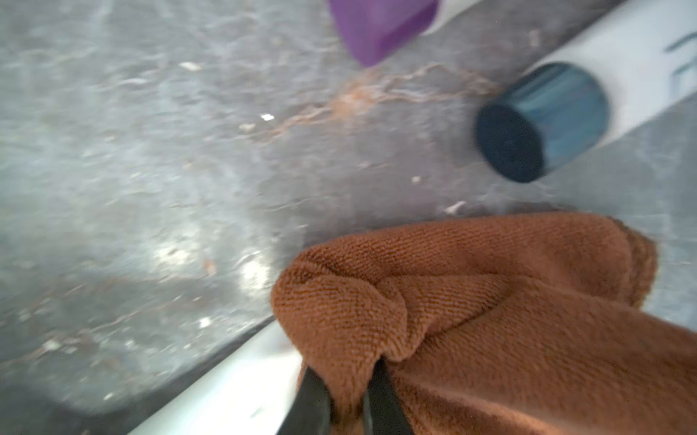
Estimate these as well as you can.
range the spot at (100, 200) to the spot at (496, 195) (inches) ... 6
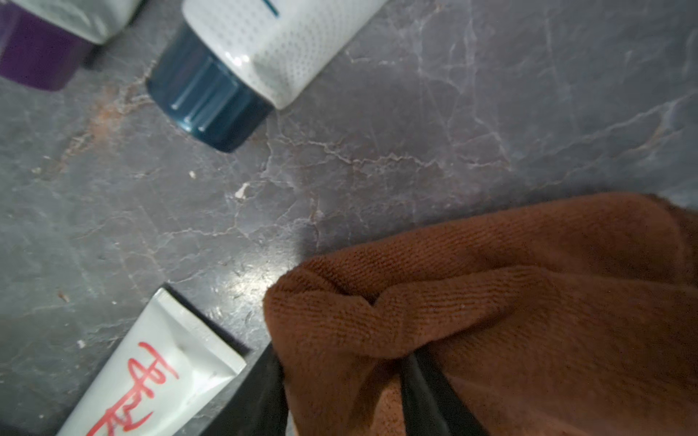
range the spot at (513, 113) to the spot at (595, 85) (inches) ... 1
